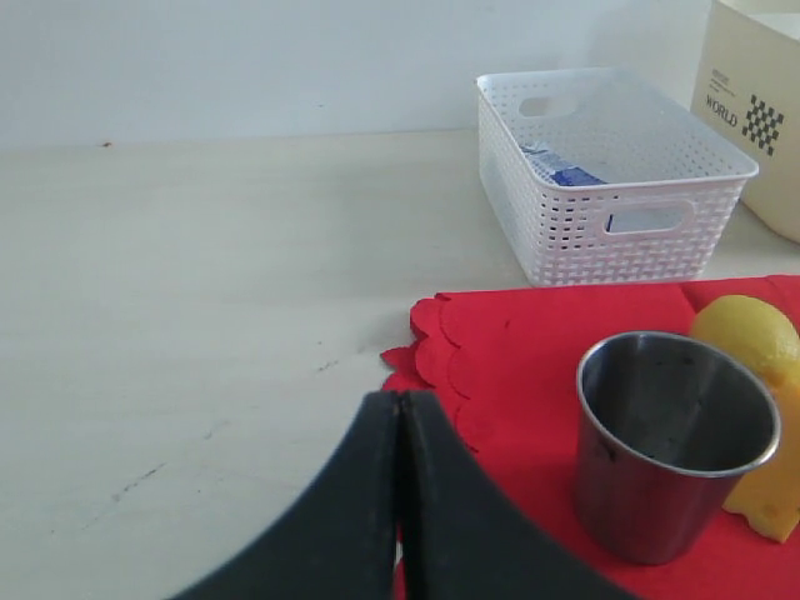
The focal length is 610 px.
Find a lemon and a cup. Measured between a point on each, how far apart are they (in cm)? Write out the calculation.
Lemon: at (743, 325), depth ≈ 32.7 cm
Cup: at (679, 419), depth ≈ 29.0 cm
Offset across the image ≈ 6.5 cm
Depth offset = 32.7 - 29.0 = 3.7 cm
Total distance = √(offset across the image² + depth offset²) = √(6.5² + 3.7²) = 7.5 cm
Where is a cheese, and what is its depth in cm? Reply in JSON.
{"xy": [765, 494], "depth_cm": 28.8}
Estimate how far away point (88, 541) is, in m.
0.29
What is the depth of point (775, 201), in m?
0.48
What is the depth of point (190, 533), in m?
0.30
